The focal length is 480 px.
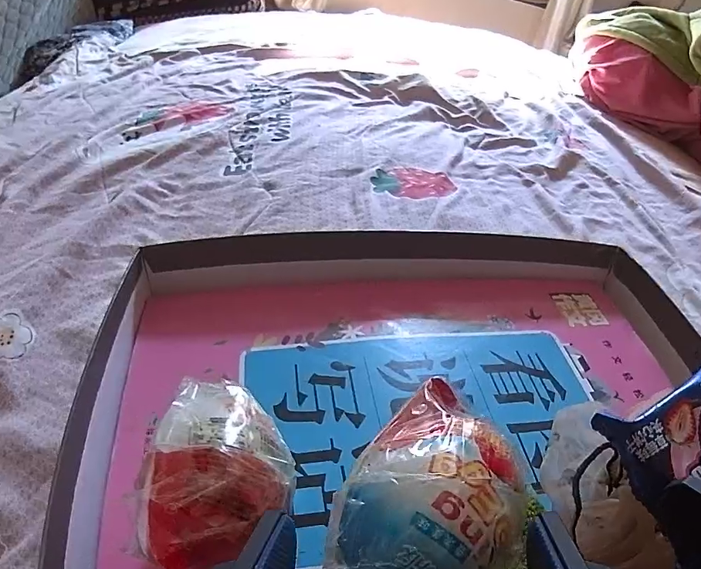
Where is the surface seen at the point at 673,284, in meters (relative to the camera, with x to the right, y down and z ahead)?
(0.252, -0.013, 0.317)

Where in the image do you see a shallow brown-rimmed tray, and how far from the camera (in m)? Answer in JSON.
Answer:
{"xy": [377, 246], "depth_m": 0.273}

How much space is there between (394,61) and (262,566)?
30.36 inches

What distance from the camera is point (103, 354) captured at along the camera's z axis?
0.192m

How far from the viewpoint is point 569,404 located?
20.7 cm

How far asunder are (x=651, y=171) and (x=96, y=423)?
0.598m

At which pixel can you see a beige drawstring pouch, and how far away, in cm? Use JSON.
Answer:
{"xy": [607, 524], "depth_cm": 11.5}

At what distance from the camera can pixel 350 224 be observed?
333mm

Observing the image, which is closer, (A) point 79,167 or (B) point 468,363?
(B) point 468,363

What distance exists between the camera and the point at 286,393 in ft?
0.678

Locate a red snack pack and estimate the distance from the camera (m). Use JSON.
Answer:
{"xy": [215, 486], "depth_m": 0.116}

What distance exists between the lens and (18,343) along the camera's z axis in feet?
0.695

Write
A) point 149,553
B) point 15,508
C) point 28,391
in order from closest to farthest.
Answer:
point 149,553 → point 15,508 → point 28,391

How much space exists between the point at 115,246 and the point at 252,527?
0.786 ft

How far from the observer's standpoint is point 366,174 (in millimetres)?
393

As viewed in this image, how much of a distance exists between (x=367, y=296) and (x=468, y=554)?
0.591 ft

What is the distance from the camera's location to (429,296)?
0.268 m

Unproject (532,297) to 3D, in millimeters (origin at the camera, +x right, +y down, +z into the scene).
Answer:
(109, 5, 274)

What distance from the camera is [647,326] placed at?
0.823 feet

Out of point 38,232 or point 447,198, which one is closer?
point 38,232
